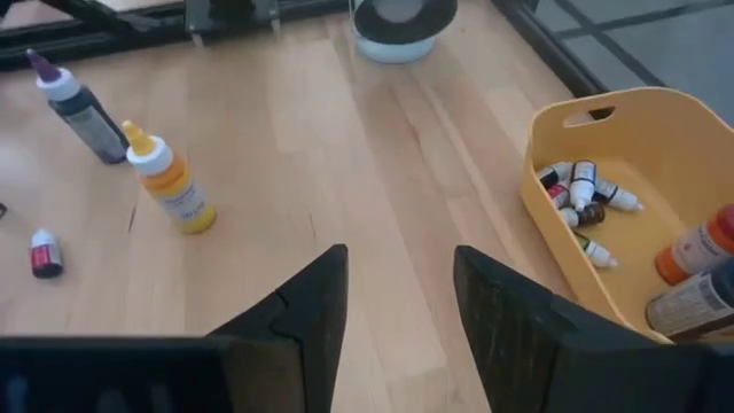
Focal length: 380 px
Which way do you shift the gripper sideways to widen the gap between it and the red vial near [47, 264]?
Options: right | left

right

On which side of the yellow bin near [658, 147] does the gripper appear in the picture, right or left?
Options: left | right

left

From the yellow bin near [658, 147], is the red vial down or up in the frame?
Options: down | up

down

